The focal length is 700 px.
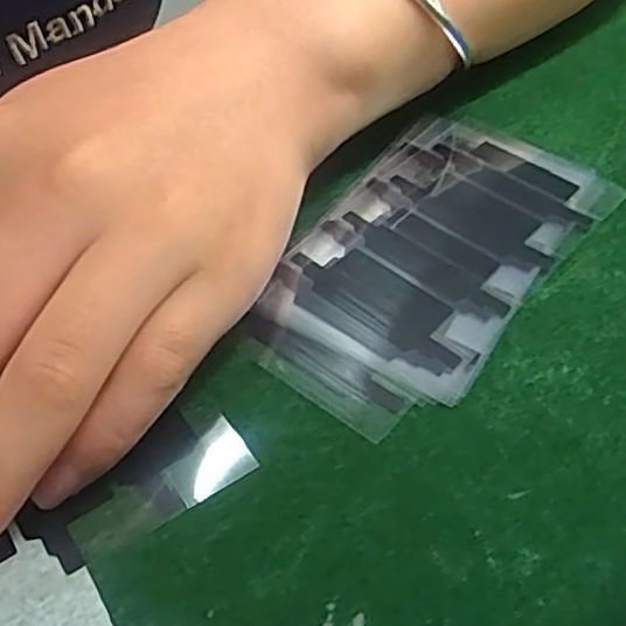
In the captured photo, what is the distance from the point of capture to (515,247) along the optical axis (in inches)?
7.34

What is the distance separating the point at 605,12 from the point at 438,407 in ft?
0.60

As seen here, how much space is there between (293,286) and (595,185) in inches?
3.75

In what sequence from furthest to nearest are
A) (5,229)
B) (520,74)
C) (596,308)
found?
(520,74)
(596,308)
(5,229)

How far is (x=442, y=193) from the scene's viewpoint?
20.4 centimetres

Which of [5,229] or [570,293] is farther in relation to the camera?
[570,293]

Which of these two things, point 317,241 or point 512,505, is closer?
point 512,505

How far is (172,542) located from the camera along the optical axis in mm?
136

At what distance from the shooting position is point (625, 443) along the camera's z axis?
0.15 meters

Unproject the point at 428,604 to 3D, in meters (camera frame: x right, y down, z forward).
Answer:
(0.022, 0.055, 0.130)

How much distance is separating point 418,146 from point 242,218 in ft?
0.28

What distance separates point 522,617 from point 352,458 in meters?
0.04

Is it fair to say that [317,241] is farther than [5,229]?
Yes

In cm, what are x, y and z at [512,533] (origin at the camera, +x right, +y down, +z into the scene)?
(4.0, 4.4, 13.9)

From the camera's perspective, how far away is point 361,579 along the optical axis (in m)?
0.13

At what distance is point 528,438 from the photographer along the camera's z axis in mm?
154

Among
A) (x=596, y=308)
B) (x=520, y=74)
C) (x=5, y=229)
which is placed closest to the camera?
(x=5, y=229)

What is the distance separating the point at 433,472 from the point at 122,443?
6.5cm

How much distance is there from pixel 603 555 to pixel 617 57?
18.3 cm

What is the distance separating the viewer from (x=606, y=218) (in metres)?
0.20

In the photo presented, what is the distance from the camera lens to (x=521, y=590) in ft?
0.43

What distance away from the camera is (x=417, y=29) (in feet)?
0.63

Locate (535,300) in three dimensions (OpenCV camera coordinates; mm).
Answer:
(55, -3, 176)
